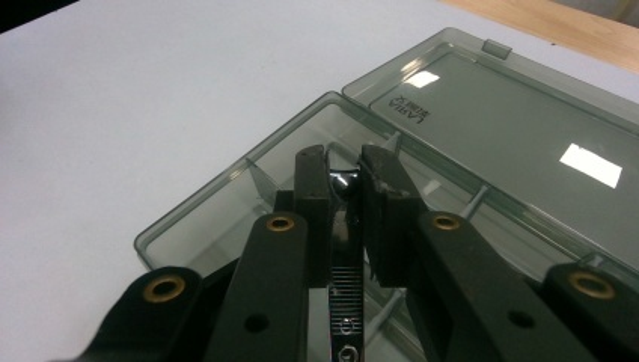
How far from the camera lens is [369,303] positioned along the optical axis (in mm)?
161

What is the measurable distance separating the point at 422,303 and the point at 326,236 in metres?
0.03

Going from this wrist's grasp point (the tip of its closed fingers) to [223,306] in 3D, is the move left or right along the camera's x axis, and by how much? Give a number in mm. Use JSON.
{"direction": "left", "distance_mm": 24}

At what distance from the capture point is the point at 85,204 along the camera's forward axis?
0.676 feet

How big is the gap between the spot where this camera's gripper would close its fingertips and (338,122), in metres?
0.12

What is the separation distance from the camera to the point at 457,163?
0.16 m

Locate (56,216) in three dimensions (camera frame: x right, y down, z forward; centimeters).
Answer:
(-16.3, 2.2, 20.2)

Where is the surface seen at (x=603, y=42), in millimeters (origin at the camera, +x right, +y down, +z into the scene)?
(247, -119, 282)

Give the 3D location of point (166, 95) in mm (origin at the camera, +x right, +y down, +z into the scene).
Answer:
(-121, -67, 258)

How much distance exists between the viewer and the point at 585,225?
0.17 meters

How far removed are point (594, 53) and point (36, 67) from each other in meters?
0.49

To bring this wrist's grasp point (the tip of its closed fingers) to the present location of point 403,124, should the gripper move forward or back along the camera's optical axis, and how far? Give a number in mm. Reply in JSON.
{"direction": "forward", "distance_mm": 105}

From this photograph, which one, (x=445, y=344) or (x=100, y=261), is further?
(x=100, y=261)

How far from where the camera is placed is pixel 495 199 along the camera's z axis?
146mm

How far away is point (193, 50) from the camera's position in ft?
0.95

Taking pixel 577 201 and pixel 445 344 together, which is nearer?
pixel 445 344

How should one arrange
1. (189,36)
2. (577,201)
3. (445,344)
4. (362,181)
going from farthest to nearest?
1. (189,36)
2. (577,201)
3. (362,181)
4. (445,344)

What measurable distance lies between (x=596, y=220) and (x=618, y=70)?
0.452 feet

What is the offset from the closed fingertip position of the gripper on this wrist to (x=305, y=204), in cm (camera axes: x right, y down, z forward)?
(-1.2, -0.1, -3.3)

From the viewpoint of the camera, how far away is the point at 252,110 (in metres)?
0.24

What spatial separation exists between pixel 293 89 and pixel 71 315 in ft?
0.64

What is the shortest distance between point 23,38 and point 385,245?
42.3cm

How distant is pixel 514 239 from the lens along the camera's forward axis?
17.0 centimetres

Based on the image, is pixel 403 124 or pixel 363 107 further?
pixel 403 124

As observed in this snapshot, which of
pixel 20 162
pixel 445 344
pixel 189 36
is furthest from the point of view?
pixel 189 36

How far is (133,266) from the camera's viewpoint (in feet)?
0.59

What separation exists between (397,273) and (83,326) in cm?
16.9
